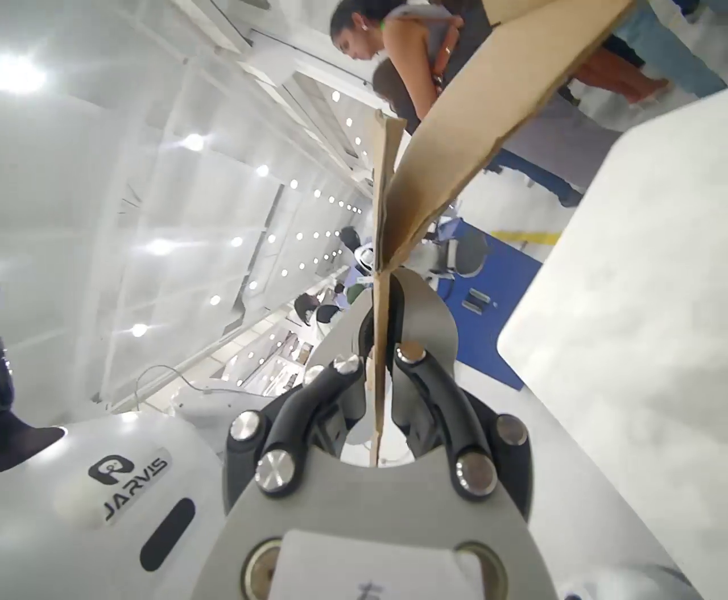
Question: Depth reading at point 580,349? Reply in plain English.
Answer: About 17.6 inches.

Question: Give me the direct distance from point 652,428 to point 557,298. Reply in plain English.
Answer: 11.9 inches or so.

Question: Is point 501,523 nearer the camera than point 528,327 is?
Answer: yes

Question: am i right that point 342,433 is further from camera than point 507,357
Answer: no

Question: I'd like to know the distance between point 528,327 and point 507,357. Reply in plain English.
Answer: Somewhere around 3.2 inches.

Question: Depth check: which is nearer the camera, point 652,428 or point 557,298? Reply in plain English.
Answer: That's point 652,428.

Question: I want to know how far point 501,523 is from point 342,433. Reply in plain English.
Answer: Approximately 1.9 inches.

